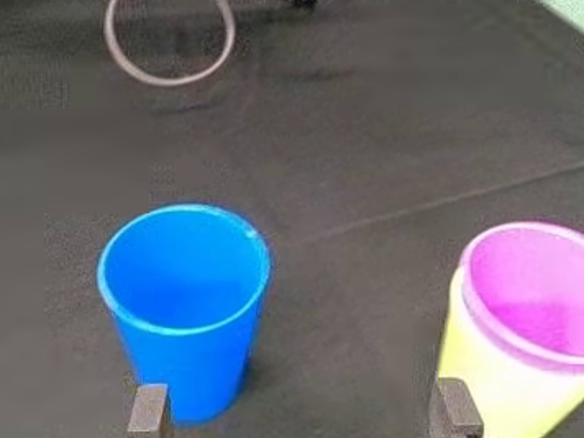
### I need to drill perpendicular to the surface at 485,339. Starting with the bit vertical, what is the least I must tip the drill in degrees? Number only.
89

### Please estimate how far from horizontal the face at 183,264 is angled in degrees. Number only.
83

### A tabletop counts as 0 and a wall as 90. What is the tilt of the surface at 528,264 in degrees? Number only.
80

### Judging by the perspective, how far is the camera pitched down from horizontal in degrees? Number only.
45

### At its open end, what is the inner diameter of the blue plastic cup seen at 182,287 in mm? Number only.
60

